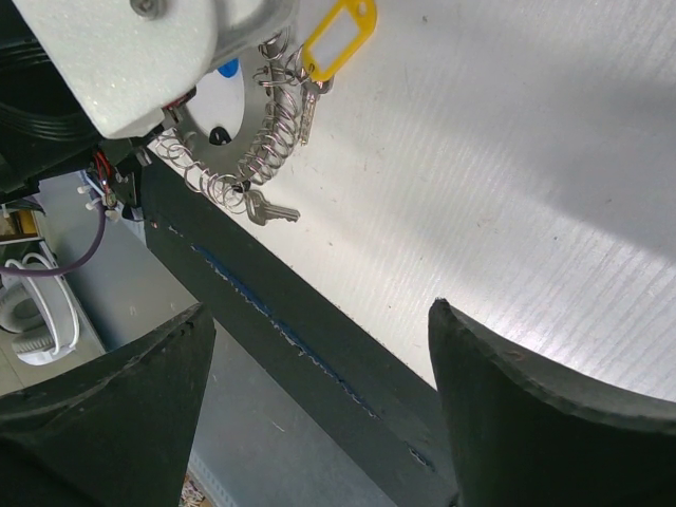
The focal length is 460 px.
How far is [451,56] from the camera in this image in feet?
0.60

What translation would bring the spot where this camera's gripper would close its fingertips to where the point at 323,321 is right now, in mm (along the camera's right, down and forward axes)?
(-4, 27, 159)

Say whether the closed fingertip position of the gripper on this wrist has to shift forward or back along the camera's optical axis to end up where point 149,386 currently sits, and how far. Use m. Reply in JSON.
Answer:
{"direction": "back", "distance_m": 0.057}

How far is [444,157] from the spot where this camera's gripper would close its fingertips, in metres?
0.10

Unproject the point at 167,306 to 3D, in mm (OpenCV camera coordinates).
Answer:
(-190, 59, 501)

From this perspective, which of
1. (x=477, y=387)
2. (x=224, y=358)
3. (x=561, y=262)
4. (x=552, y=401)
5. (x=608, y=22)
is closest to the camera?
(x=552, y=401)

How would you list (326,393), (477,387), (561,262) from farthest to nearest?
(326,393)
(561,262)
(477,387)

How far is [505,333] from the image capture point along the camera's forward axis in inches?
8.39

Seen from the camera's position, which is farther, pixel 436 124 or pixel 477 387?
pixel 436 124

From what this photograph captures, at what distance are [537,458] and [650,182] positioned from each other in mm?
120

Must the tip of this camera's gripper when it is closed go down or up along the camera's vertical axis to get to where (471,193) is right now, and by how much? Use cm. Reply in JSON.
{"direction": "up", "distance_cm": 4.5}

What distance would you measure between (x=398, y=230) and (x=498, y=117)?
7.6 cm

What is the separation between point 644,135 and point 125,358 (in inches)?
6.53

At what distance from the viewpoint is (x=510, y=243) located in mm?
195

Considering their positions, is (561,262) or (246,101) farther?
(246,101)

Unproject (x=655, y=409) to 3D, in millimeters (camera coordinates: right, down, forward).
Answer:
(45, 22, 66)

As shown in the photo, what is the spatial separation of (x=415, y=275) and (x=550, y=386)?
0.16 meters

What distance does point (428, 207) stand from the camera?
217 mm

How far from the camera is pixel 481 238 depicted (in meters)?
0.20

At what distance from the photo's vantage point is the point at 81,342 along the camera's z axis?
29.92 inches

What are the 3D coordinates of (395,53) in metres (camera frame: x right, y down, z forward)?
(0.025, -0.087, 0.200)

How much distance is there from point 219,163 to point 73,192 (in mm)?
379

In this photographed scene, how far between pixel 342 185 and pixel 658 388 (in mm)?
167

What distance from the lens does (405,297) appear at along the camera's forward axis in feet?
0.81

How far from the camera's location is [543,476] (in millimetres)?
73

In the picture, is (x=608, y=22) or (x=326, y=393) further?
(x=326, y=393)

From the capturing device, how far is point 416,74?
19.7 centimetres
